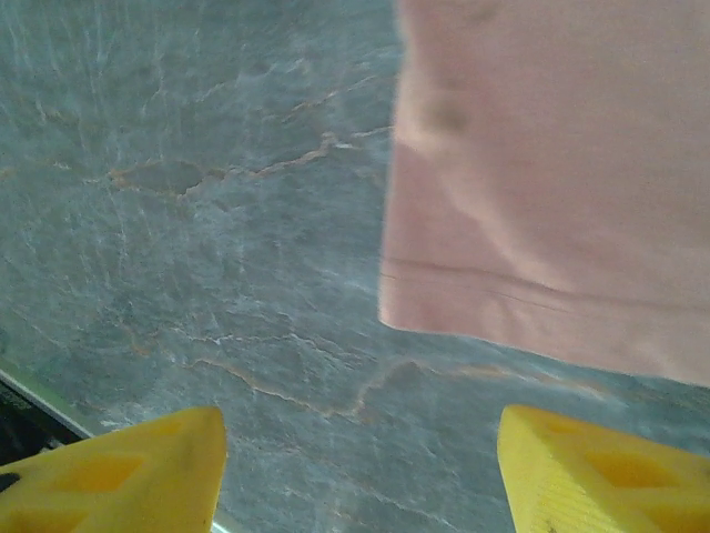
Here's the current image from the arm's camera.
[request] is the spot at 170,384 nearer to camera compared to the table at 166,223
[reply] no
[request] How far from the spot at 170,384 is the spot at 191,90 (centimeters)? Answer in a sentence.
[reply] The estimated distance from the spot at 170,384 to the spot at 191,90 is 16.6 centimeters.
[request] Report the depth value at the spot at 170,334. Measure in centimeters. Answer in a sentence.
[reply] The distance from the camera to the spot at 170,334 is 23.9 centimeters.
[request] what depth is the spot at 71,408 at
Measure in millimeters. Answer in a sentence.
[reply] In this image, the depth of the spot at 71,408 is roughly 310 millimeters.
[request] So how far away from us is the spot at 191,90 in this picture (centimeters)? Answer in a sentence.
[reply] The estimated depth of the spot at 191,90 from the camera is 18.4 centimeters.
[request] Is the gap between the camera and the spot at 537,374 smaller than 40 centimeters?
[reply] yes
